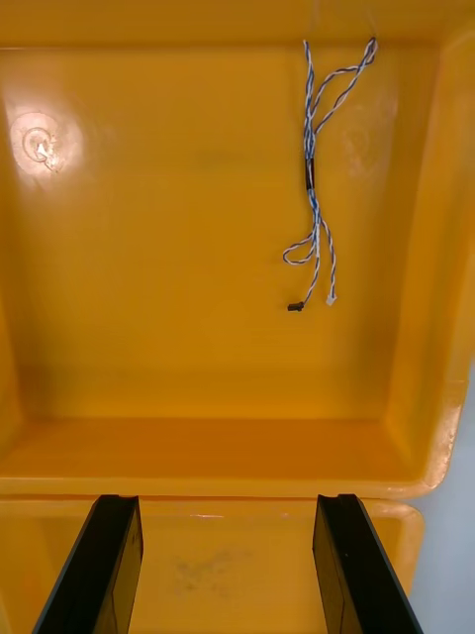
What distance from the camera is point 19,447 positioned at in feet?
0.971

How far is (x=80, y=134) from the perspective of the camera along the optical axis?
0.254m

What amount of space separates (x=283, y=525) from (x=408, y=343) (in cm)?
20.9

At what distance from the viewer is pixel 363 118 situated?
0.812 feet

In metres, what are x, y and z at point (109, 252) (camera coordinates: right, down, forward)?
(-0.086, -0.046, 0.280)

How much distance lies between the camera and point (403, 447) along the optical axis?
0.942 ft

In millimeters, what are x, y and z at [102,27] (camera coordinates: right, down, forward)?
(-73, -167, 223)

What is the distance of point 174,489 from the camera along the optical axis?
0.888 feet

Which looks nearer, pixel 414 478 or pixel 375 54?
pixel 375 54

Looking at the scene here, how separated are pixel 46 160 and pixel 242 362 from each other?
0.199m

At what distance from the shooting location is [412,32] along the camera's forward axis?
0.218 m

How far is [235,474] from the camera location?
272mm

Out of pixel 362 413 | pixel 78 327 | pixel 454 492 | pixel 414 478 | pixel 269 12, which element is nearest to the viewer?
pixel 269 12

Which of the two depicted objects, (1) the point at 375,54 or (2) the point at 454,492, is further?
(2) the point at 454,492

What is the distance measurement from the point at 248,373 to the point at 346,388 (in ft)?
0.263

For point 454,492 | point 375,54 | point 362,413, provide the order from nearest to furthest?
1. point 375,54
2. point 362,413
3. point 454,492

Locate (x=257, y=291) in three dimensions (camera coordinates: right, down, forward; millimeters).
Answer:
(21, -18, 288)

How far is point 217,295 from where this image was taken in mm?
289

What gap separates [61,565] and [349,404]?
1.070ft

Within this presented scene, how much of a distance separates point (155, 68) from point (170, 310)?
15.9cm

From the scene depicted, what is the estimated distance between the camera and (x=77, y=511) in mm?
278

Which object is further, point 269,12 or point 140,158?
point 140,158

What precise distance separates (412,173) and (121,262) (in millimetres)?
209
